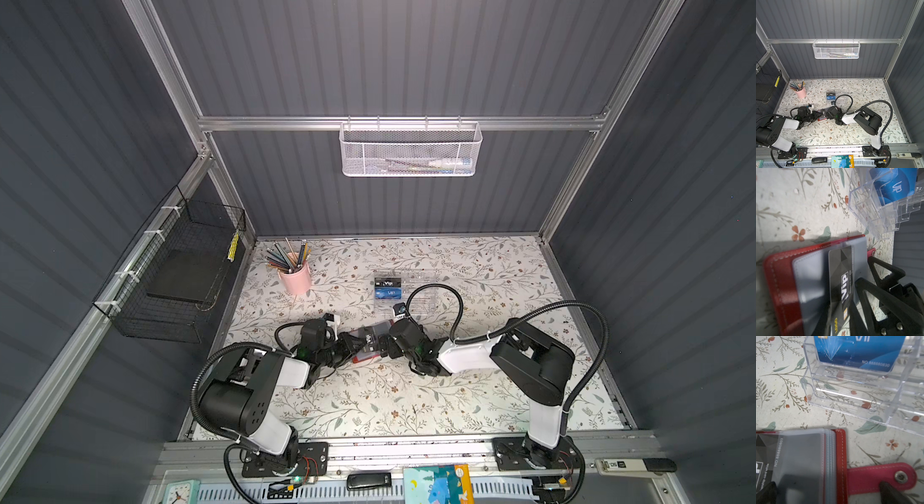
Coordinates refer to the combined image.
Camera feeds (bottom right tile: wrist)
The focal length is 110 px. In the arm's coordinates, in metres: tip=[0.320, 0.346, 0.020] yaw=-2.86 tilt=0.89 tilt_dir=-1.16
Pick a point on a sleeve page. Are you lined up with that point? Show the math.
Sleeve page: at (804, 460)
Where the gripper would land, going straight down: (830, 488)
Gap right in the picture ≈ -0.025 m
Gap up in the picture ≈ 0.023 m
Picture right, in the arm's axes = (cos(yaw), sin(yaw)) = (cos(-2.86), sin(-2.86)) = (-0.961, -0.278)
Picture up, in the arm's axes = (-sin(yaw), cos(yaw)) = (0.278, -0.961)
Move = gap right * picture right + gap up * picture up = -0.025 * (-0.961, -0.278) + 0.023 * (0.278, -0.961) = (0.030, -0.015) m
New position = tip + move = (0.320, 0.346) + (0.030, -0.015) = (0.350, 0.331) m
Length of the move = sqrt(0.030^2 + (-0.015)^2) = 0.034 m
Lined up (within 0.02 m)? 0.034 >= 0.02, so no
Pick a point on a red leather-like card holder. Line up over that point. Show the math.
Red leather-like card holder: at (841, 466)
Where the gripper would land, going straight down: (830, 488)
Gap right in the picture ≈ 0.010 m
Gap up in the picture ≈ 0.018 m
Picture right, in the arm's axes = (cos(yaw), sin(yaw)) = (cos(-2.86), sin(-2.86)) = (-0.961, -0.278)
Picture up, in the arm's axes = (-sin(yaw), cos(yaw)) = (0.278, -0.961)
Move = gap right * picture right + gap up * picture up = 0.010 * (-0.961, -0.278) + 0.018 * (0.278, -0.961) = (-0.005, -0.020) m
New position = tip + move = (0.320, 0.346) + (-0.005, -0.020) = (0.315, 0.326) m
Length of the move = sqrt((-0.005)^2 + (-0.020)^2) = 0.021 m
Lined up before moving (within 0.02 m)? 0.021 >= 0.02, so no
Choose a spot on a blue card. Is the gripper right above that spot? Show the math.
Blue card: at (859, 352)
Where the gripper would land, going straight down: (830, 488)
Gap right in the picture ≈ 0.035 m
Gap up in the picture ≈ 0.113 m
Picture right, in the arm's axes = (cos(yaw), sin(yaw)) = (cos(-2.86), sin(-2.86)) = (-0.961, -0.278)
Picture up, in the arm's axes = (-sin(yaw), cos(yaw)) = (0.278, -0.961)
Move = gap right * picture right + gap up * picture up = 0.035 * (-0.961, -0.278) + 0.113 * (0.278, -0.961) = (-0.002, -0.118) m
New position = tip + move = (0.320, 0.346) + (-0.002, -0.118) = (0.318, 0.228) m
Length of the move = sqrt((-0.002)^2 + (-0.118)^2) = 0.118 m
Lined up (within 0.02 m)? 0.118 >= 0.02, so no
